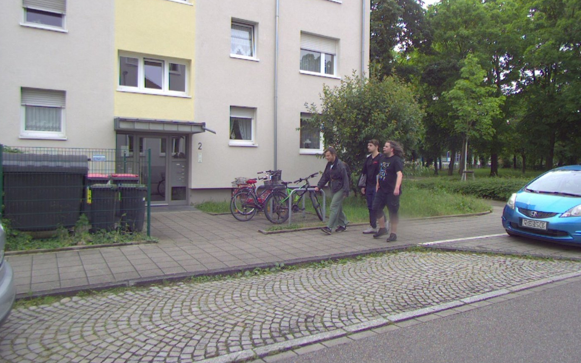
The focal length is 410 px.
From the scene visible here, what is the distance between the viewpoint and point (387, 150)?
7.86m

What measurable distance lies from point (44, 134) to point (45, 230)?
4.08 metres

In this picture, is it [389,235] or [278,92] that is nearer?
[389,235]

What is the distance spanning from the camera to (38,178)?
6.53m

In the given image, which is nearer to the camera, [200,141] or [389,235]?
[389,235]

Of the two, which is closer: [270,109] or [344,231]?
[344,231]

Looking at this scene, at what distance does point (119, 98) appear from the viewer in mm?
11502

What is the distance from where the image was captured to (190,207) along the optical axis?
11780mm

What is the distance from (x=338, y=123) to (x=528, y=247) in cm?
569

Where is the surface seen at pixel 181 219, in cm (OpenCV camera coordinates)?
(-252, 83, 955)

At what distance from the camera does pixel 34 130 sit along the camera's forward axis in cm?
1070

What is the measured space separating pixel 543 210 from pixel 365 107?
17.0ft

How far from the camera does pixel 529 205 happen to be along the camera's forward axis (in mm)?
7897

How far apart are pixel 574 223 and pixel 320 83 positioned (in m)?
7.59

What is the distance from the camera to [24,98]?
10514mm

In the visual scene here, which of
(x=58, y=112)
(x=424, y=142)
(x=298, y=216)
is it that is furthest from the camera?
(x=424, y=142)

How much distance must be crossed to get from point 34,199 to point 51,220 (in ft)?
1.35

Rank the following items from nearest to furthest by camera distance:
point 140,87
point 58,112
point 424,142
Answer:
point 58,112 < point 140,87 < point 424,142

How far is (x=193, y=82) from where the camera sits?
12.6m

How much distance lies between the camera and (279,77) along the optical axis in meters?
14.1

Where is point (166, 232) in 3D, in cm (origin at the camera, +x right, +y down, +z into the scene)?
(-237, 94, 794)

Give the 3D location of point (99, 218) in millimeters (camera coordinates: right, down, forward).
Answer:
(-3293, 599, 7131)

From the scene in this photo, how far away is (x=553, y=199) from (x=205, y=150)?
363 inches
